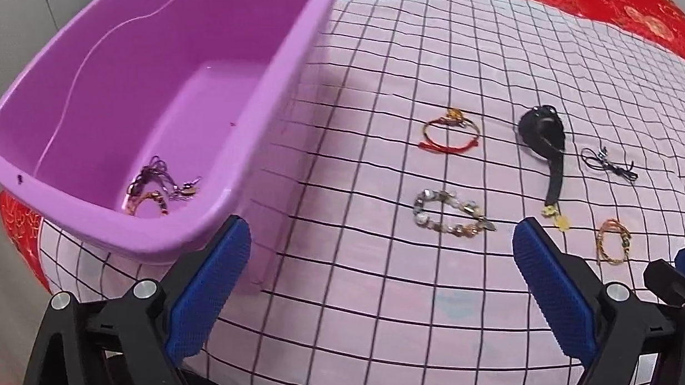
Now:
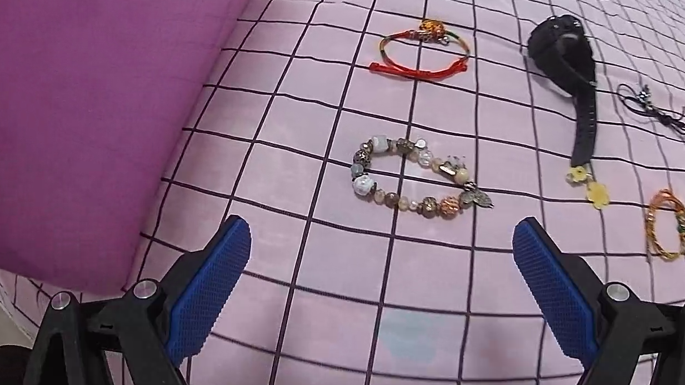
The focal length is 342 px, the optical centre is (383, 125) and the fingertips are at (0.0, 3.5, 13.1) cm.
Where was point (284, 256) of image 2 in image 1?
[378, 259]
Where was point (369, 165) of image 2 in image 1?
[423, 206]
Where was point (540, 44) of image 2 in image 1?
[526, 127]
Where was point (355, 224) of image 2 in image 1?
[418, 240]
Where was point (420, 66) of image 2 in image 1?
[449, 143]
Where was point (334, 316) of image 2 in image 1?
[409, 293]
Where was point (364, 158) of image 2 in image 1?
[420, 203]
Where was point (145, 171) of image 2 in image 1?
[276, 210]
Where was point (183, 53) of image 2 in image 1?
[289, 128]
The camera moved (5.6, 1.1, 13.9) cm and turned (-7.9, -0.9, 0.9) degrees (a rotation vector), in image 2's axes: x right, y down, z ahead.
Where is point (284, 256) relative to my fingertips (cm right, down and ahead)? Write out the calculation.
In image 1: (378, 259)
Lens distortion: too large to triangulate
Depth by eye ~ 16.8 cm
Right of the camera ~ -5.3 cm
Down from the camera ~ 7.0 cm
Offset = (right, down, depth) - fingertips = (-5.3, 7.0, 16.8) - (0.0, 3.5, 13.1) = (-5.3, 3.5, 3.7) cm
Between the fingers? no
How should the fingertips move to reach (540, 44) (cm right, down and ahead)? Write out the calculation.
In image 1: (526, 127)
Lens distortion: too large to triangulate
Depth by eye ~ 25.2 cm
Right of the camera ~ 12.8 cm
Down from the camera ~ -6.6 cm
Offset = (right, down, depth) - fingertips = (12.8, -6.6, 25.2) - (0.0, 3.5, 13.1) = (12.8, -10.1, 12.1) cm
Between the fingers? no
